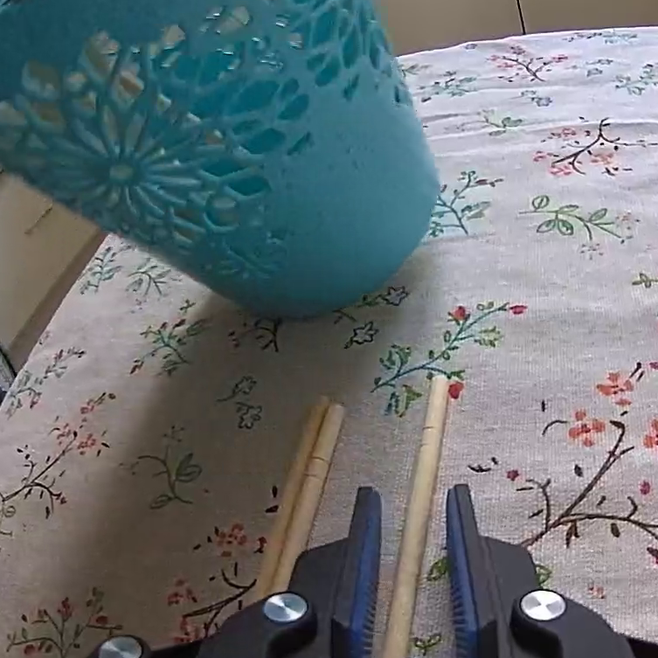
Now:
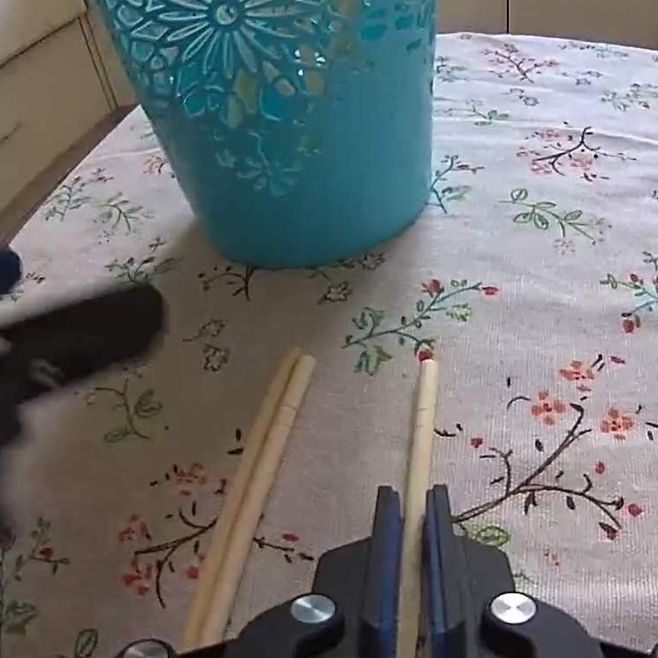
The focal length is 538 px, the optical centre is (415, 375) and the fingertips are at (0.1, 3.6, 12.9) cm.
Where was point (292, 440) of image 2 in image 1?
[325, 493]
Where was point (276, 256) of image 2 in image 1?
[298, 305]
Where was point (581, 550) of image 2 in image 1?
[628, 579]
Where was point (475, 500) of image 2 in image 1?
[513, 535]
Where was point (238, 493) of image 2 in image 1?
[275, 550]
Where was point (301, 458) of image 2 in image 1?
[335, 510]
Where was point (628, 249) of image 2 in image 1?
out of view
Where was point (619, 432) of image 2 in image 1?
out of view
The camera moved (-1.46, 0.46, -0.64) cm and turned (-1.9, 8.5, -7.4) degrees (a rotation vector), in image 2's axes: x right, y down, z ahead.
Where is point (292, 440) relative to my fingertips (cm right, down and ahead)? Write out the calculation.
In image 1: (325, 493)
Lens distortion: small
Without the rotation = (325, 493) rotated by (1.9, -8.5, 7.4) degrees = (227, 460)
Parallax in x = 227 - 292 = -65 px
Pixels from centre = 227 - 415 = -188 px
Depth = (focal length * move right - pixels from centre * move ahead) / parallax = (538 * (-1.46) - (-188) * (-0.64)) / (-65) = (-785.48 - 120.32) / (-65) = -905.8 / (-65) = 13.9 cm
Right of the camera = (x - centre x) * depth / focal length = (292 - 415) * 13.9 / 538 = -3.2 cm
Down from the camera = (y - centre y) * depth / focal length = (440 - 375) * 13.9 / 538 = 1.7 cm
Offset = (right, down, depth) - fingertips = (-3.2, 1.7, 13.9) - (0.1, 3.6, 12.9) = (-3.3, -1.9, 1.0) cm
Between the fingers? maybe
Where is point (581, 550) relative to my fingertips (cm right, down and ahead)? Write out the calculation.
In image 1: (628, 579)
Lens distortion: too large to triangulate
Estimated depth ~ 11.9 cm
Right of the camera ~ 3.9 cm
Down from the camera ~ 4.2 cm
Offset = (right, down, depth) - fingertips = (3.9, 4.2, 11.9) - (0.1, 3.6, 12.9) = (3.8, 0.6, -1.0) cm
Between the fingers? maybe
